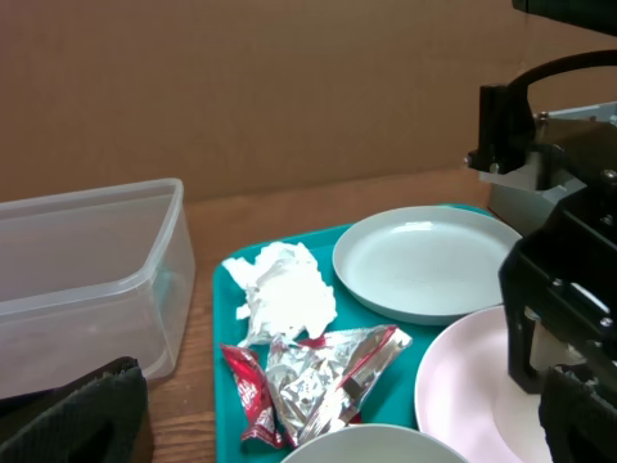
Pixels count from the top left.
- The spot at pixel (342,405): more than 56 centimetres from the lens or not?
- nope
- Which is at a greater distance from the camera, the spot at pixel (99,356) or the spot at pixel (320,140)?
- the spot at pixel (320,140)
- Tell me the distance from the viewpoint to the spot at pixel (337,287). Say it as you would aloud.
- forty centimetres
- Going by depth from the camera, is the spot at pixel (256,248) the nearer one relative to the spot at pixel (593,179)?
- nope
